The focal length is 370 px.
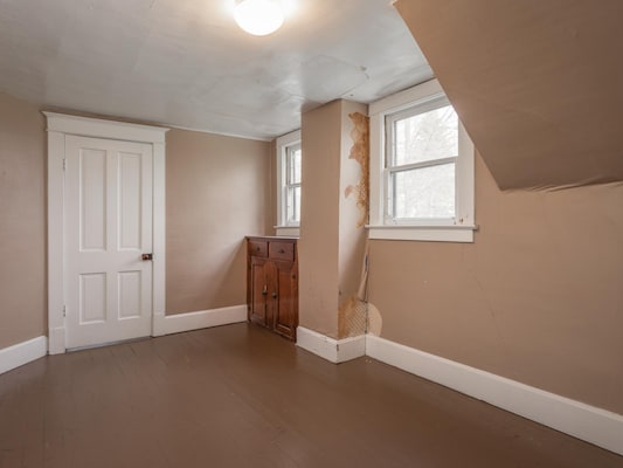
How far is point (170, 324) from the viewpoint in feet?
12.8

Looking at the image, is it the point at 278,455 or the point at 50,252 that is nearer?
the point at 278,455

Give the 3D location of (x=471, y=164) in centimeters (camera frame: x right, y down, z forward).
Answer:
(106, -46, 249)

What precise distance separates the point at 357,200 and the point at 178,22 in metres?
1.84

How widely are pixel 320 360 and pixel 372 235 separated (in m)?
1.14

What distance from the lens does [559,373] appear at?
2.11 metres

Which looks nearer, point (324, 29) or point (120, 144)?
point (324, 29)

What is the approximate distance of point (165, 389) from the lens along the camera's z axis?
2587 mm

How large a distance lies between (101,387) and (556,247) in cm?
308

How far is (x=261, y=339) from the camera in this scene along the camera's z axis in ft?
12.2

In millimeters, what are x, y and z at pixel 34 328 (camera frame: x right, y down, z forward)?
(-2378, 807, 3180)

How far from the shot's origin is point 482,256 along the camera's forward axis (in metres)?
2.46

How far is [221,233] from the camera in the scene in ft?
14.0

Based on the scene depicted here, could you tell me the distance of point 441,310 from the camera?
2.69m

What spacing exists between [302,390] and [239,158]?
279cm

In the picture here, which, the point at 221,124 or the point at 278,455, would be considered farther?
the point at 221,124

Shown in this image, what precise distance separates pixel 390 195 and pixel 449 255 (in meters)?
0.73

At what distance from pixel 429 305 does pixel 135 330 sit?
2.85 metres

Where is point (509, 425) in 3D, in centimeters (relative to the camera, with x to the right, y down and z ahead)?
(112, 108, 212)

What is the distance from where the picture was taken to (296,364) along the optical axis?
3054mm

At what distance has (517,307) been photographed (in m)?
2.29

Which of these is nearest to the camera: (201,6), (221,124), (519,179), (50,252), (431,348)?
(201,6)

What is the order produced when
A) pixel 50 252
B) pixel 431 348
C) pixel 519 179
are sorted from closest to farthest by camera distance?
pixel 519 179 < pixel 431 348 < pixel 50 252
